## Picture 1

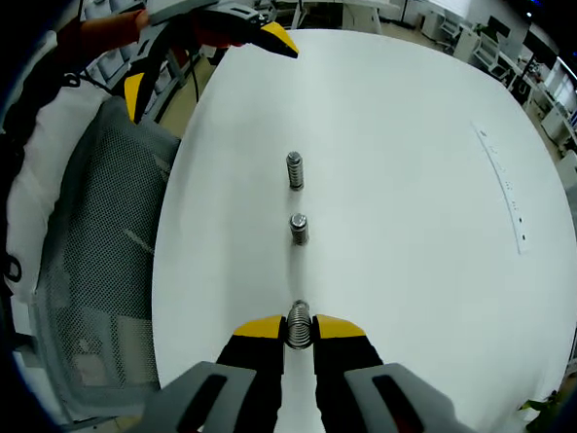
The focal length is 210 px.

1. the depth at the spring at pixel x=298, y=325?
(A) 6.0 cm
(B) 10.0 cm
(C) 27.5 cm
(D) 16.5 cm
(B)
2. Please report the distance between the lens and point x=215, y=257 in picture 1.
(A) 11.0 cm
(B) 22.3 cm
(B)
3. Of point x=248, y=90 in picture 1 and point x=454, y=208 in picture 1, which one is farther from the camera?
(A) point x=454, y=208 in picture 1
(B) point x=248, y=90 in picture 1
(B)
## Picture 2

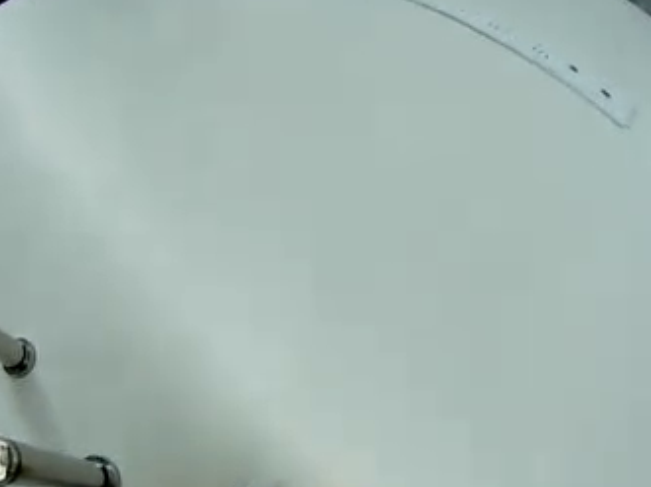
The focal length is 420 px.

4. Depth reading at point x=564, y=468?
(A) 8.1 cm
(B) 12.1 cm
(B)
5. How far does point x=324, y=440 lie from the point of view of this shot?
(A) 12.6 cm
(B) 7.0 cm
(A)
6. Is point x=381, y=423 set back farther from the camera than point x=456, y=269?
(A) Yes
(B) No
(B)
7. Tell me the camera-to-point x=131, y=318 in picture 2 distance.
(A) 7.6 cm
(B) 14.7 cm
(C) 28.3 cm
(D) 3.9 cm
(B)
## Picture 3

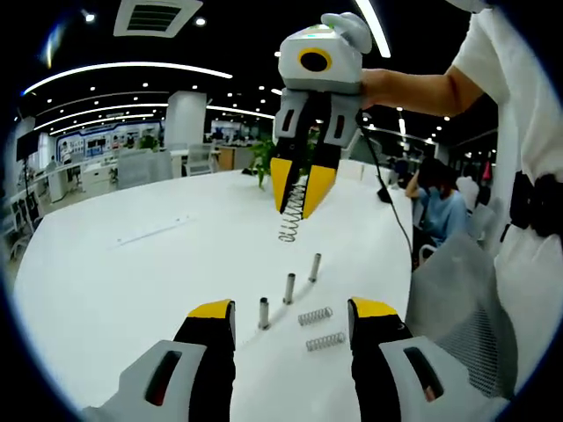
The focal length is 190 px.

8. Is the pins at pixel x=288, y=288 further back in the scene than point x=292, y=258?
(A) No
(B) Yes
(A)
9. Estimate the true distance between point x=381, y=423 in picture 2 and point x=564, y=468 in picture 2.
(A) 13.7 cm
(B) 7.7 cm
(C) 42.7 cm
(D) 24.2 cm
(B)
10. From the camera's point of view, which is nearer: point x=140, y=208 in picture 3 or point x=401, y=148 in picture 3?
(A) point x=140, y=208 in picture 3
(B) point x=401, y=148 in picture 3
(A)
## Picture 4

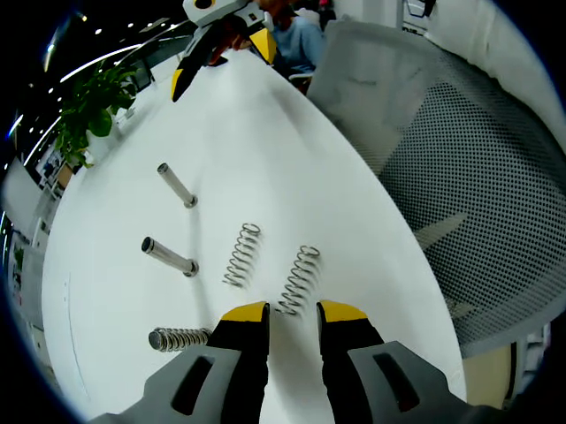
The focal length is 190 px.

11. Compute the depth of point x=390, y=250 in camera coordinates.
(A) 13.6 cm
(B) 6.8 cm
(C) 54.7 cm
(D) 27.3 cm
(A)
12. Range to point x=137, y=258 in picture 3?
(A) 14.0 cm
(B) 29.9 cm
(B)
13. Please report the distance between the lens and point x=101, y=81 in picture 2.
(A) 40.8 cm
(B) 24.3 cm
(B)
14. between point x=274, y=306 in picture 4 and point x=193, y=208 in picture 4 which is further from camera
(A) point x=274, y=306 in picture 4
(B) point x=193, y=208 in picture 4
(B)
